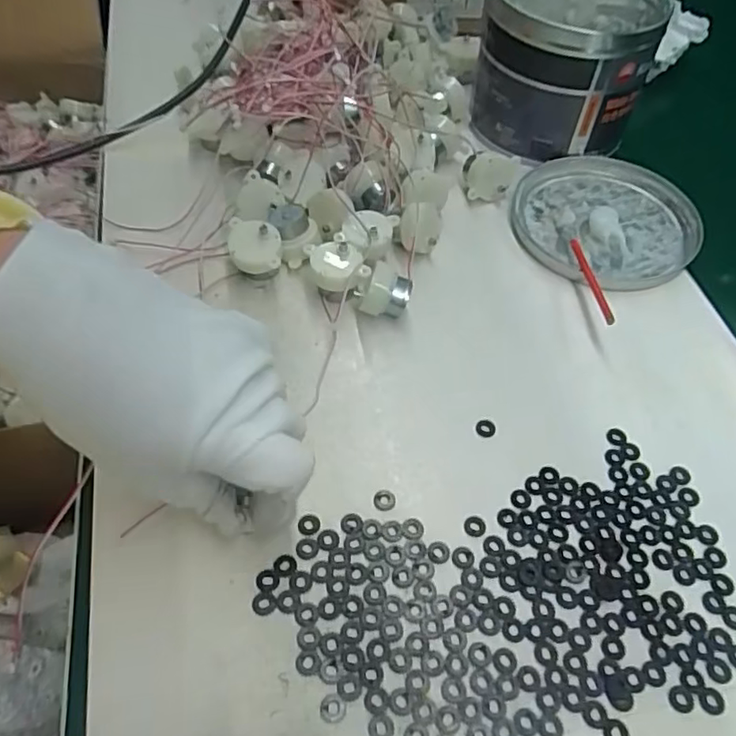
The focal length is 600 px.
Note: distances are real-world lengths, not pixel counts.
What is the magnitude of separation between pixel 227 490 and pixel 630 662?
0.19 m

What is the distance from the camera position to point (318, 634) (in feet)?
0.86

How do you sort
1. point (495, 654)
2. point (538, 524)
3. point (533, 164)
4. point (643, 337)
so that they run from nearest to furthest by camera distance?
point (495, 654), point (538, 524), point (643, 337), point (533, 164)

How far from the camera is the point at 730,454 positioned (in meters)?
0.32

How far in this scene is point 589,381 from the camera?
353mm

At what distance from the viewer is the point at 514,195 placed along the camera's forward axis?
1.458 feet

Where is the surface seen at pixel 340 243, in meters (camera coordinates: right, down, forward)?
(-0.016, -0.076, 0.374)

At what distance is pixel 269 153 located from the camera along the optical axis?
16.32 inches

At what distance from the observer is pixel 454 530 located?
292 millimetres

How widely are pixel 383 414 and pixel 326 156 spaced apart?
0.636 feet

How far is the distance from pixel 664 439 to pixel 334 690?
216 mm

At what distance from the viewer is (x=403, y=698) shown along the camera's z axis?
247mm

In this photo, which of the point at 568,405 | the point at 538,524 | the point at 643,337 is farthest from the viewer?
the point at 643,337

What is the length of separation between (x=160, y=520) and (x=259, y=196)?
0.702 feet

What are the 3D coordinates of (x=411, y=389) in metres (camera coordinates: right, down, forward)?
(0.026, 0.012, 0.344)

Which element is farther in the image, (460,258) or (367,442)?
(460,258)

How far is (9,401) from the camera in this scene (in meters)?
0.49

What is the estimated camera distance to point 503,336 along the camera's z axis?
37.1cm

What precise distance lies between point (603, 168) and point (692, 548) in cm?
29.9

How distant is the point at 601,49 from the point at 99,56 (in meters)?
0.50

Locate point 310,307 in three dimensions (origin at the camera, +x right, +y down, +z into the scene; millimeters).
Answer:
(-35, -37, 380)

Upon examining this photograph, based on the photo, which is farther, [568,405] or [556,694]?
[568,405]

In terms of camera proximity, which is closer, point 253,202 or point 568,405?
point 568,405
